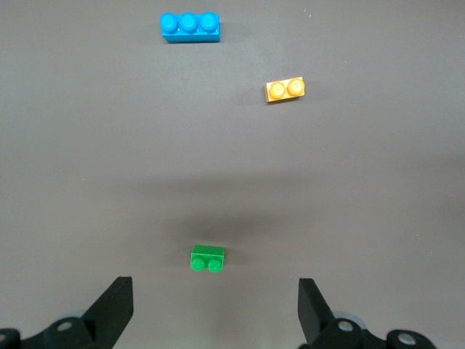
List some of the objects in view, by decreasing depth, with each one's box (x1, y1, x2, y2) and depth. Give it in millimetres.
1. green toy brick: [191, 245, 225, 273], 536 mm
2. yellow toy brick: [264, 77, 304, 102], 475 mm
3. blue toy brick: [160, 12, 220, 43], 447 mm

